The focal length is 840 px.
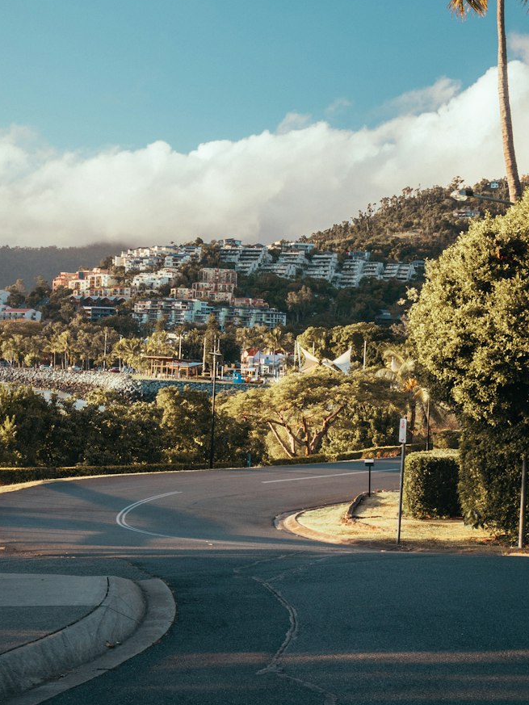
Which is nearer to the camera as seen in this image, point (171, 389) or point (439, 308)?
point (439, 308)

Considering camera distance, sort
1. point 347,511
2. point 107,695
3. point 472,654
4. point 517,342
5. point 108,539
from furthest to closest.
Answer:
1. point 347,511
2. point 108,539
3. point 517,342
4. point 472,654
5. point 107,695

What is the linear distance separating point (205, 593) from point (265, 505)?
60.5ft

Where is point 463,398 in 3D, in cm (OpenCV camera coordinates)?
(382, 88, 1625)

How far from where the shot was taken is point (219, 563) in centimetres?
1242

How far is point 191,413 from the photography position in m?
50.1

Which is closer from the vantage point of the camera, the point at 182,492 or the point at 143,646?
the point at 143,646

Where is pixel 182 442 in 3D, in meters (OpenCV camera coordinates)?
(-4.89, 5.40, 50.26)

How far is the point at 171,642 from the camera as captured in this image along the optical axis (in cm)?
696

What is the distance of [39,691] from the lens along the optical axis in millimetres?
5476

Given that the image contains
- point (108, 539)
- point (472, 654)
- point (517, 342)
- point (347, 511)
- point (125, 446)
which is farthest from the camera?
point (125, 446)

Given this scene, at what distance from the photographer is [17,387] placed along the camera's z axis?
46793 millimetres

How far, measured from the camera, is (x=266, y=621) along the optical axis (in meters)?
7.82

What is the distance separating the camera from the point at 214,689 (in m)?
5.56

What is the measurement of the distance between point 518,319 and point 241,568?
6857 mm

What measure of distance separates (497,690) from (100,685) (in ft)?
8.61

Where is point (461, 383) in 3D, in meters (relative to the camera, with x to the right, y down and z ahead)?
(3.80, 0.60, 16.28)

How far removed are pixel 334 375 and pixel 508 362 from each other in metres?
36.4

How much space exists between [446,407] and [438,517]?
6.25m

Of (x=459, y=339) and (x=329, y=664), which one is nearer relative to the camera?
(x=329, y=664)

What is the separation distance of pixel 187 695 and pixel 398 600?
12.2ft

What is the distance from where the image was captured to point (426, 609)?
8129mm

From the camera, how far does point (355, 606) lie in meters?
8.43
